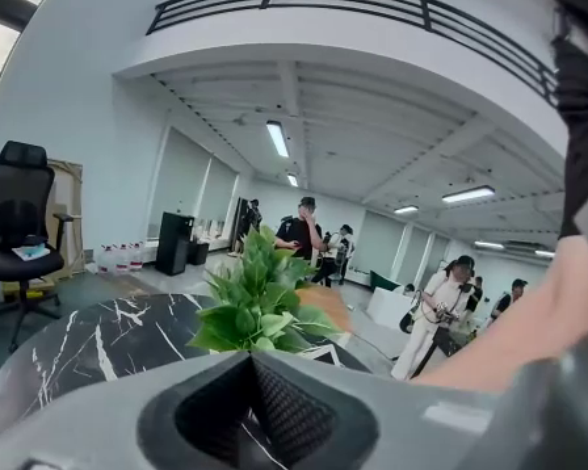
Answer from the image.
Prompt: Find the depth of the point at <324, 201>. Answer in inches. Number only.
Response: 229.7

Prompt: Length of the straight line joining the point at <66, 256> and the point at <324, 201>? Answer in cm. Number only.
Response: 574.1

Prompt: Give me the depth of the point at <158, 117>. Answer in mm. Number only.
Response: 2375

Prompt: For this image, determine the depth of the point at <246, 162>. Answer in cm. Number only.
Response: 568.8

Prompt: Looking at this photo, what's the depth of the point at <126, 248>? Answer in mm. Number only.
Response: 2252

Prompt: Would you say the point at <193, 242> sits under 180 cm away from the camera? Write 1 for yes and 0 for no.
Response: 0

